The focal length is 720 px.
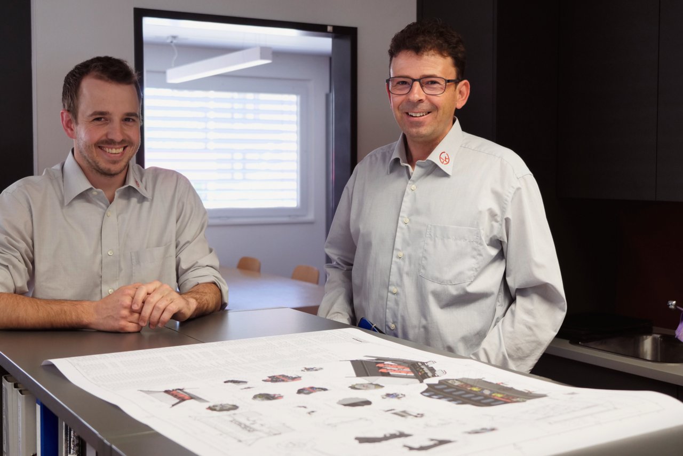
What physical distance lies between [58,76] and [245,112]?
16.1 ft

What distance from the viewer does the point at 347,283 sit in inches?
86.9

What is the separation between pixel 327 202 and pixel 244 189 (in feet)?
3.18

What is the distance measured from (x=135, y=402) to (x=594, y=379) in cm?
203

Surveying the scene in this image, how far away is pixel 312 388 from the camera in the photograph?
1.05 m

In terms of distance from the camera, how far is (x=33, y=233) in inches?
78.6

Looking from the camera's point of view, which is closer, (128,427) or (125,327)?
(128,427)

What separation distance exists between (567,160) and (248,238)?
516 cm

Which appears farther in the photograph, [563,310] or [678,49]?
[678,49]

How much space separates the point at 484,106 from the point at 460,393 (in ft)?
6.75

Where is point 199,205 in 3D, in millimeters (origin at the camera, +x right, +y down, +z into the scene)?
(-449, -70, 2264)

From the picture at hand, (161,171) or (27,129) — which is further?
(27,129)

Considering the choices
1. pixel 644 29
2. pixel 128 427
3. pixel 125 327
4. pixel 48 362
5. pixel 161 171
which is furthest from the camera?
pixel 644 29

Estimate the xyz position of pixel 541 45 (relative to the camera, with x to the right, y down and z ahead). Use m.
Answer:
(0.83, -0.75, 2.96)

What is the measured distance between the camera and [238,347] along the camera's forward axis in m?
1.40

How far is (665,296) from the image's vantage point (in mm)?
3146

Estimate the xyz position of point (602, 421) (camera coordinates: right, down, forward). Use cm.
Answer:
(32, 24, 88)

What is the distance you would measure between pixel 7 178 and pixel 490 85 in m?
1.95

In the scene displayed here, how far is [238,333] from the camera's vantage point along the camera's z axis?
1.60m

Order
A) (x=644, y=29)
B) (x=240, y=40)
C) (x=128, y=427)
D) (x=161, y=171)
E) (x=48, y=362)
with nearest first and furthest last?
(x=128, y=427) → (x=48, y=362) → (x=161, y=171) → (x=644, y=29) → (x=240, y=40)

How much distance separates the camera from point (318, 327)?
1.65 meters

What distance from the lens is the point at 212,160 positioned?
7652 millimetres

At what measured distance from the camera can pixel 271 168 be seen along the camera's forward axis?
7.99 m
